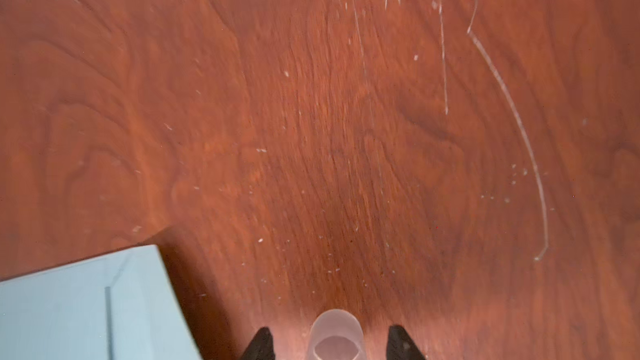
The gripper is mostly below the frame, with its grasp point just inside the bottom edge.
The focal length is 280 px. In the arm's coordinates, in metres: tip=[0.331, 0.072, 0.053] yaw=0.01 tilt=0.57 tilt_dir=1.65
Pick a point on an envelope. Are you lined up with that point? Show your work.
Envelope: at (61, 331)
Spot straight below the gripper: (330, 304)
Gap right in the image ≈ -0.136 m
Gap up in the image ≈ -0.014 m
Image right, in the arm's axes = (cos(yaw), sin(yaw)) = (cos(0.01), sin(0.01)) = (1.000, 0.010)
Image up, in the arm's axes = (-sin(yaw), cos(yaw)) = (-0.010, 1.000)
Move = gap right × image right + gap up × image up = -0.136 × (1.000, 0.010) + (-0.014) × (-0.010, 1.000) = (-0.136, -0.015) m
New position = tip + move = (0.331, 0.072) + (-0.136, -0.015) = (0.195, 0.057) m
Length of the move = √((-0.136)² + (-0.015)²) = 0.137 m
Lined up (within 0.02 m)? 0.137 ≥ 0.02, so no
